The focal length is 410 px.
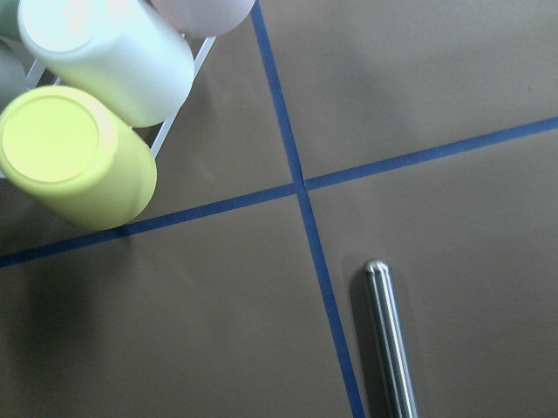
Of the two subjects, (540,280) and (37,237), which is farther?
(37,237)

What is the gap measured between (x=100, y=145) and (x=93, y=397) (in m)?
0.254

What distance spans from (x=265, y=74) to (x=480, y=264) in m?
0.240

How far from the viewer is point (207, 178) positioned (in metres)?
0.348

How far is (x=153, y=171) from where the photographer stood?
0.887ft

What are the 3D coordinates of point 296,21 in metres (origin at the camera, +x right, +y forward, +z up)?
(0.014, 0.348, 0.164)

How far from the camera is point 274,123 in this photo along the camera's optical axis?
34.6 cm

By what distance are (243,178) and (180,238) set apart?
0.247 feet

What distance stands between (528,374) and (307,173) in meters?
0.244

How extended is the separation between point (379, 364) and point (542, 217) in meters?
0.180

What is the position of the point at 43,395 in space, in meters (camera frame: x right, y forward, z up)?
(-0.205, 0.350, -0.160)

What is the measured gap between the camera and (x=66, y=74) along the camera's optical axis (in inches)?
8.14

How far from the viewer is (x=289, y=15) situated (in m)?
0.349

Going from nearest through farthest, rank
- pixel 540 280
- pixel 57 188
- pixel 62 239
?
pixel 57 188 < pixel 540 280 < pixel 62 239

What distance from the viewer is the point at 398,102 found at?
34.1cm

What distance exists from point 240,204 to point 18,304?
21.4cm

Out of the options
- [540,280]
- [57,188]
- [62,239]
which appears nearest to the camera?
[57,188]

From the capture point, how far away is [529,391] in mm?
327

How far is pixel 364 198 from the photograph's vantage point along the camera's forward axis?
340mm

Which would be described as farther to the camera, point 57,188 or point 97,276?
point 97,276

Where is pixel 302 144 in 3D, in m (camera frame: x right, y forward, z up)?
(0.020, 0.345, 0.057)

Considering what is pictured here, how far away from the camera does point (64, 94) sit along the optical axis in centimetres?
19.7
